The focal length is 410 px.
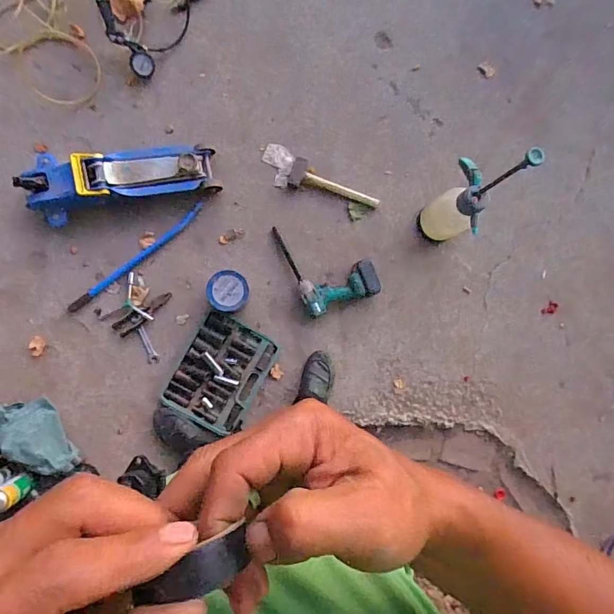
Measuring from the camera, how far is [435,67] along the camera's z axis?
1.38 m

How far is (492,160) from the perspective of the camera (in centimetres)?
138.1

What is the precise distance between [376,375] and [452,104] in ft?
3.06

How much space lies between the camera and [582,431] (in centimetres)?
137.5

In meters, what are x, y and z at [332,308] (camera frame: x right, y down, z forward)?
(0.081, 0.006, 1.304)

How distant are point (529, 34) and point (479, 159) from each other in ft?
1.58

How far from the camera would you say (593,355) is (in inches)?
54.38

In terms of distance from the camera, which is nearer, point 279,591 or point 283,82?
point 279,591

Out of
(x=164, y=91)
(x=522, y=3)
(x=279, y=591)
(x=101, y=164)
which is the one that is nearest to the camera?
(x=279, y=591)

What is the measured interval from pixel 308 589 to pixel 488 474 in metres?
1.21

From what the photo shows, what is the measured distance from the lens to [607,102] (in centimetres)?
150.5

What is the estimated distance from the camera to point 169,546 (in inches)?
5.87

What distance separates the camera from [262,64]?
1.31 meters

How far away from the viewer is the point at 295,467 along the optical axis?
0.614ft

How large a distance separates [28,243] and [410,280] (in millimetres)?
1164

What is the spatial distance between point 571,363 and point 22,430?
1.70 meters

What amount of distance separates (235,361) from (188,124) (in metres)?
0.75

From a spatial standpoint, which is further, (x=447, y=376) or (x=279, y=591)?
(x=447, y=376)

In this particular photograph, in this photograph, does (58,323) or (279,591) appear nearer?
(279,591)

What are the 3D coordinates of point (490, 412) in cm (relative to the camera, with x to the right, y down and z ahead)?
(59.4, 34.0, 133.1)

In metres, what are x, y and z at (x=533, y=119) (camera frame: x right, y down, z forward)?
(0.742, -0.617, 1.351)

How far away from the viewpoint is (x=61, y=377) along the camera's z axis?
3.941 feet

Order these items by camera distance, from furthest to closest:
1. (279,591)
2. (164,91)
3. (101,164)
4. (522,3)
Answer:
1. (522,3)
2. (164,91)
3. (101,164)
4. (279,591)
